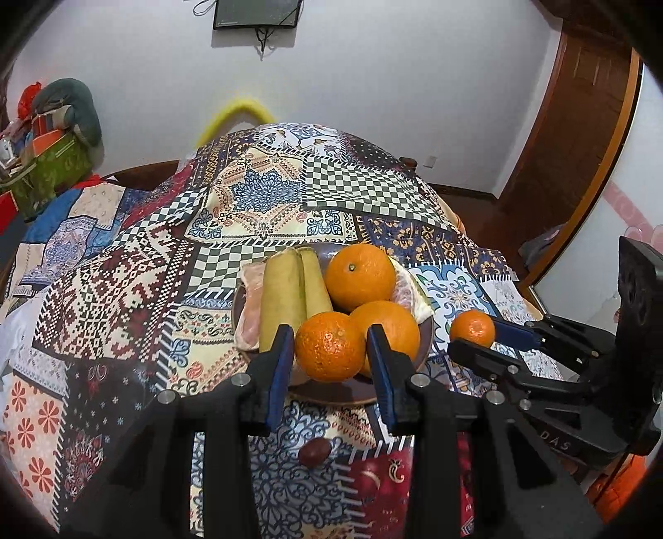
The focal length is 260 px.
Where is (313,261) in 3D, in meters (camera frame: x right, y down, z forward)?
(-0.019, -0.006, 0.254)

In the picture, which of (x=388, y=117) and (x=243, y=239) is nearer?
(x=243, y=239)

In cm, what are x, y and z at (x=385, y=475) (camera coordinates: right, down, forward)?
(3.9, 15.2, 13.8)

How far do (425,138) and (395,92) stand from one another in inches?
16.00

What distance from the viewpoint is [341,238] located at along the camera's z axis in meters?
0.36

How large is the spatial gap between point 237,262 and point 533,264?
1.76 meters

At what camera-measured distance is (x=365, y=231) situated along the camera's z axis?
367mm

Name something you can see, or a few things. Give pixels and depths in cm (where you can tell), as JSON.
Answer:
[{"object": "small orange", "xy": [330, 346], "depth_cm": 10.9}, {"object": "black screen", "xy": [257, 15]}, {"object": "dark red date-like fruit", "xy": [314, 452], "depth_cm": 14.1}, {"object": "brown plate", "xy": [327, 393], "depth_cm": 17.5}, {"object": "pale pink pomelo segment", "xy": [250, 302], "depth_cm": 21.5}, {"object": "patchwork tablecloth", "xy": [137, 290], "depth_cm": 20.1}]

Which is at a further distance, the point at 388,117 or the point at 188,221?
the point at 388,117

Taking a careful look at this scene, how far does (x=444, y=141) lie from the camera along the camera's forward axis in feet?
4.90

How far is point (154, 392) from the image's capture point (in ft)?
0.49

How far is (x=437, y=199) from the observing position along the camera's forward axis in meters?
0.58

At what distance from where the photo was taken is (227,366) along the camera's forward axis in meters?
0.19

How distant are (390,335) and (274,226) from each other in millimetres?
232

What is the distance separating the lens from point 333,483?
13.2 cm

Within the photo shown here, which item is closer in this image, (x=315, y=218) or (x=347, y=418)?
(x=347, y=418)

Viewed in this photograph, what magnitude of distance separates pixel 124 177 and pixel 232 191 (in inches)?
24.08

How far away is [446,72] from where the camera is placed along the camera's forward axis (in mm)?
1088
